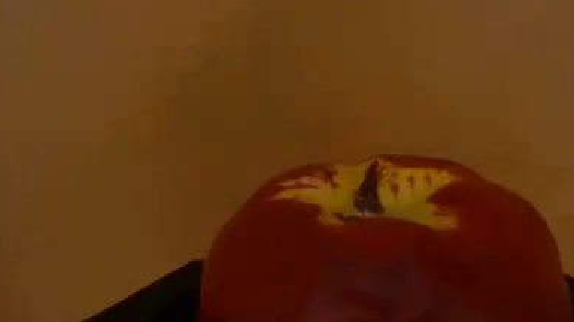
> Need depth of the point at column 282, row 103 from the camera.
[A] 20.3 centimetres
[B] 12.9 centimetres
[B]
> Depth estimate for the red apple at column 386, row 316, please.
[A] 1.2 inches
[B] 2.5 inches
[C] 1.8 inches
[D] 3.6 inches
[B]
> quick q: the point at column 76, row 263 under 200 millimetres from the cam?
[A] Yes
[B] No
[A]
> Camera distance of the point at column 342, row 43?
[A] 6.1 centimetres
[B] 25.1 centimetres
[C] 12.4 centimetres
[C]
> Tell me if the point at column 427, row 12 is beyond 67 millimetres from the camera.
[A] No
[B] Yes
[B]
